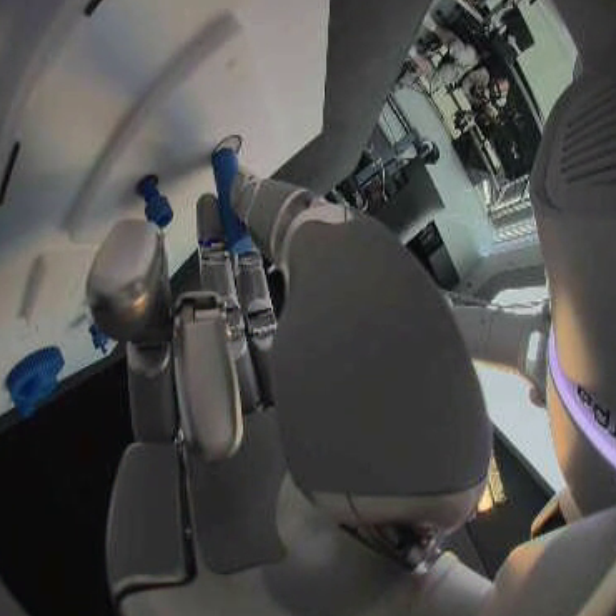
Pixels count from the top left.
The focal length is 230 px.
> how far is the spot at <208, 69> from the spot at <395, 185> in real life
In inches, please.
61.7
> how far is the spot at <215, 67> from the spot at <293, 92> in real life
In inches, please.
2.7
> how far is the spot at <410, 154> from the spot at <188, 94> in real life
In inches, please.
62.6
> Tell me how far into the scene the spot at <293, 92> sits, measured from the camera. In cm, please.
11.8
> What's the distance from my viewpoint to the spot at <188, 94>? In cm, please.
6.6
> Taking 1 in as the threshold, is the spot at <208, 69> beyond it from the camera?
yes
